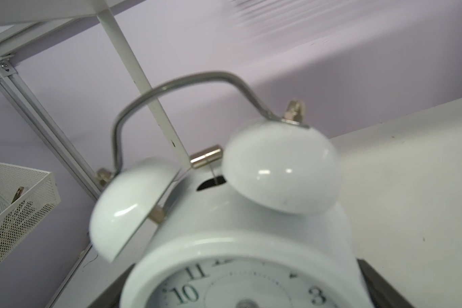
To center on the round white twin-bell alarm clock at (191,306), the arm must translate left.
